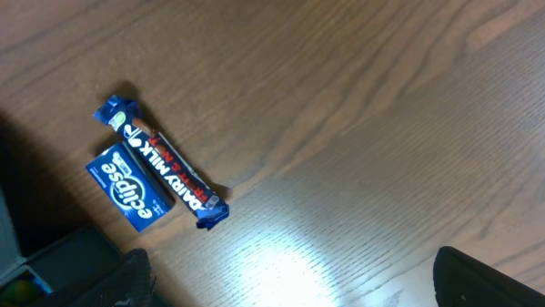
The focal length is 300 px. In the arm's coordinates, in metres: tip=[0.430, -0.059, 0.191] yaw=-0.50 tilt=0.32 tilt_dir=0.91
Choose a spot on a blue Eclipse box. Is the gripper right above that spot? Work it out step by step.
Blue Eclipse box: at (130, 186)
Going straight down, the gripper lands at: (278, 174)
Offset right in the image: about -0.135 m
Offset up in the image: about -0.008 m
Image right, in the arm's axes = (cos(yaw), sin(yaw)) = (cos(-0.50), sin(-0.50)) = (0.878, -0.479)
Image up, in the arm's axes = (-sin(yaw), cos(yaw)) = (0.479, 0.878)
Move = offset right * image right + offset up * image up = -0.135 * (0.878, -0.479) + (-0.008) * (0.479, 0.878) = (-0.122, 0.058) m
Target = tip + move = (0.430, -0.059) + (-0.122, 0.058) = (0.308, -0.001) m
Distance to move = sqrt((-0.122)^2 + 0.058^2) = 0.135 m
Lined up (within 0.02 m)? 0.135 >= 0.02, so no
